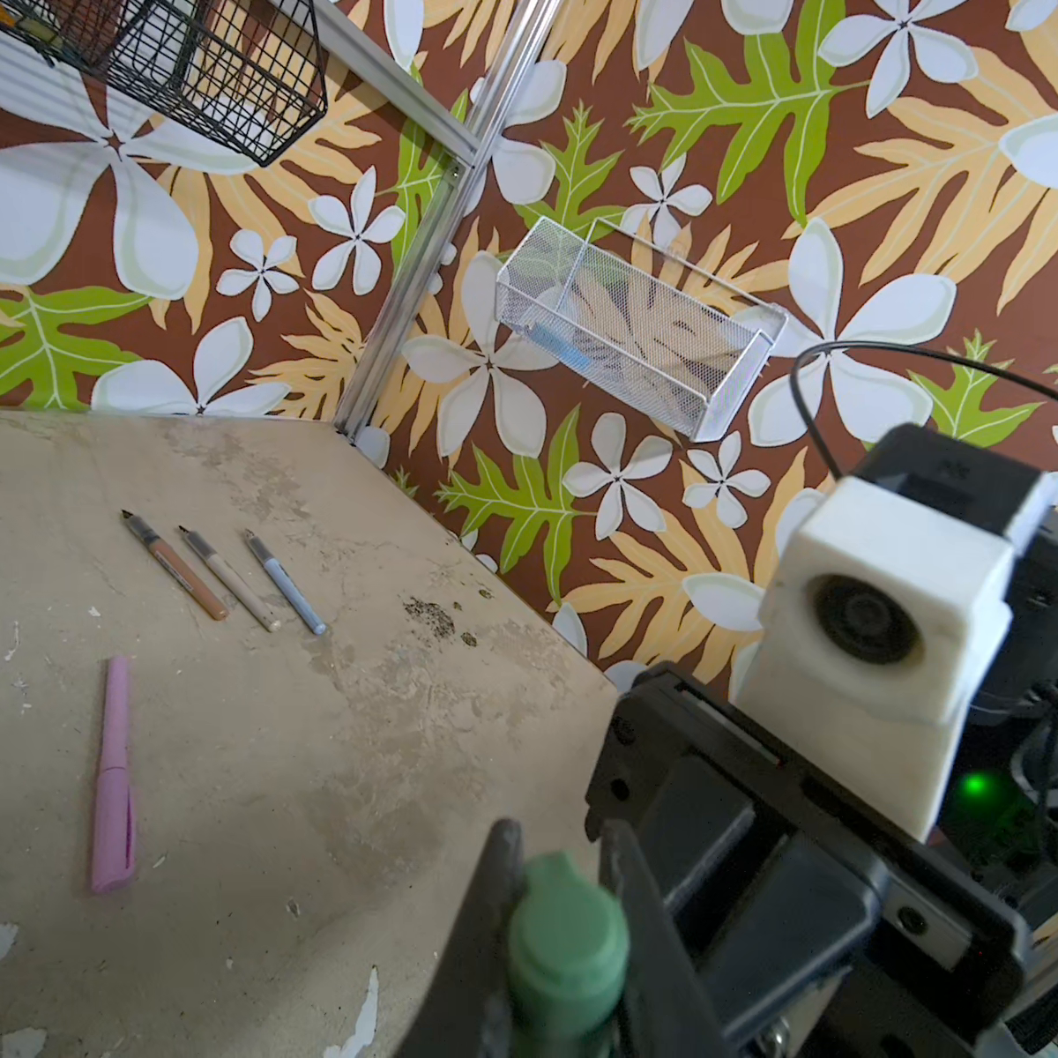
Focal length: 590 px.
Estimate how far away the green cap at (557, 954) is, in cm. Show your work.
Actual size ≈ 1.3 cm
Endpoints: (506, 954), (628, 954)
Apparent size = 628 - 506 = 122 px
Depth = focal length * actual size / apparent size = 590 * 1.3 / 122 = 6.3 cm
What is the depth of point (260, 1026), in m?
0.270
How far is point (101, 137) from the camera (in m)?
0.467
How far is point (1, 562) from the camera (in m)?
0.379
